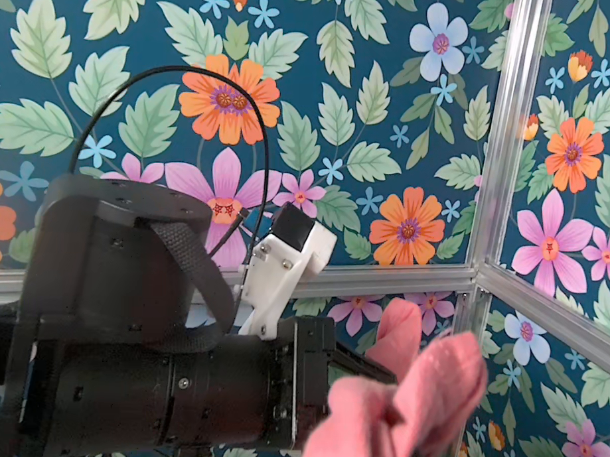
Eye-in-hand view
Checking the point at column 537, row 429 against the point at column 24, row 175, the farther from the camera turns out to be the point at column 537, row 429.
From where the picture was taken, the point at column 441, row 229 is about 635 mm away.
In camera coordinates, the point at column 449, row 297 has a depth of 678 mm.
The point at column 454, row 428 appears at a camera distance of 93 mm.
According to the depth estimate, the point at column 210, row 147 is 518 mm from the camera.
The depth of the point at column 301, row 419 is 243 mm.
